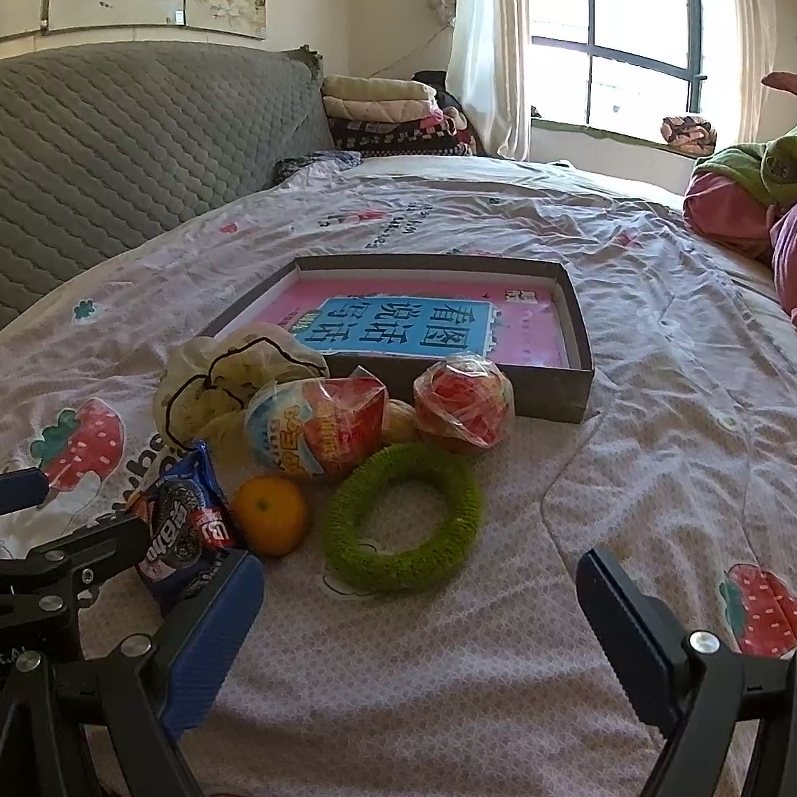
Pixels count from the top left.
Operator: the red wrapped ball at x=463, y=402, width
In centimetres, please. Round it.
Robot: About 5cm across.
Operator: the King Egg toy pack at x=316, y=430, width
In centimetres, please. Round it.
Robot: About 5cm across.
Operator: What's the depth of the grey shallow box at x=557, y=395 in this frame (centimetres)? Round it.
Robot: Looks like 26cm.
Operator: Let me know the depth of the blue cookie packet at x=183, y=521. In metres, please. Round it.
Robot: It's about 0.16m away.
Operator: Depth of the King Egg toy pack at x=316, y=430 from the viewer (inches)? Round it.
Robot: Around 8in.
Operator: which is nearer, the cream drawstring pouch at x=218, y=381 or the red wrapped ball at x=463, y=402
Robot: The closer one is the red wrapped ball.
